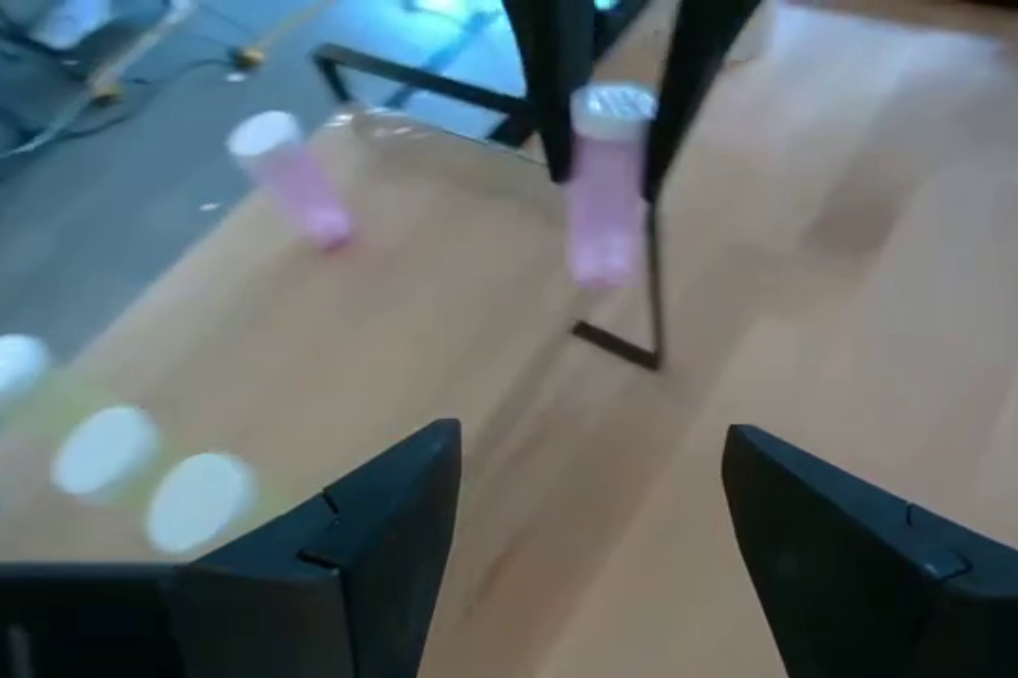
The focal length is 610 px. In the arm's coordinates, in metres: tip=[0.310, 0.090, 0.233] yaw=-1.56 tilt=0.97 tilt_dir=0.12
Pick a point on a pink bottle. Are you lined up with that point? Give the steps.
Pink bottle: at (265, 144)
Spot straight below the gripper: (640, 660)
Offset right in the picture ≈ -0.125 m
Offset up in the picture ≈ 0.157 m
Picture right, in the arm's axes = (cos(yaw), sin(yaw)) = (cos(-1.56), sin(-1.56)) = (0.011, -1.000)
Picture up, in the arm's axes = (-sin(yaw), cos(yaw)) = (1.000, 0.011)
Move = offset right * picture right + offset up * picture up = -0.125 * (0.011, -1.000) + 0.157 * (1.000, 0.011) = (0.156, 0.127) m
Target = tip + move = (0.310, 0.090) + (0.156, 0.127) = (0.466, 0.217) m
Length of the move = sqrt(0.156^2 + 0.127^2) = 0.201 m
Lined up (within 0.02 m)? 0.201 >= 0.02, so no
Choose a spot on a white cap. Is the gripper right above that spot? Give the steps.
White cap: at (612, 105)
Spot straight below the gripper: (640, 660)
Offset right in the picture ≈ 0.010 m (measured in the arm's xy plane; from this camera angle, the point appears left of the landing spot)
Offset up in the picture ≈ 0.103 m
Picture right, in the arm's axes = (cos(yaw), sin(yaw)) = (cos(-1.56), sin(-1.56)) = (0.011, -1.000)
Picture up, in the arm's axes = (-sin(yaw), cos(yaw)) = (1.000, 0.011)
Move = offset right * picture right + offset up * picture up = 0.010 * (0.011, -1.000) + 0.103 * (1.000, 0.011) = (0.103, -0.009) m
Target = tip + move = (0.310, 0.090) + (0.103, -0.009) = (0.413, 0.081) m
Length of the move = sqrt(0.103^2 + (-0.009)^2) = 0.103 m
Lined up (within 0.02 m)? 0.103 >= 0.02, so no
